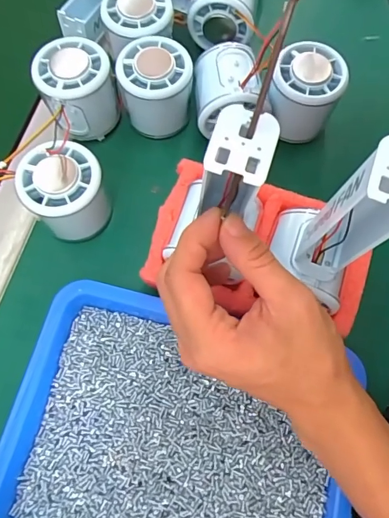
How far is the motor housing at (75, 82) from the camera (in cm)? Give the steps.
Endpoints: (79, 36), (79, 141)
Physical size ≈ 8.5 cm
Apparent size = 141 − 36 = 105 px
Focal length ≈ 410 px
Distance = focal length × physical size ÷ apparent size = 410 × 8.5 ÷ 105 = 33.2 cm
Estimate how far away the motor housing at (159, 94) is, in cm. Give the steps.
Endpoints: (154, 36), (154, 138)
Physical size ≈ 8.3 cm
Apparent size = 138 − 36 = 102 px
Distance = focal length × physical size ÷ apparent size = 410 × 8.3 ÷ 102 = 33.4 cm
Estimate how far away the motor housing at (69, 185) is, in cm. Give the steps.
Endpoints: (68, 140), (67, 241)
Physical size ≈ 7.5 cm
Apparent size = √((68 − 67)² + (241 − 140)²) = 101 px
Distance = focal length × physical size ÷ apparent size = 410 × 7.5 ÷ 101 = 30.4 cm
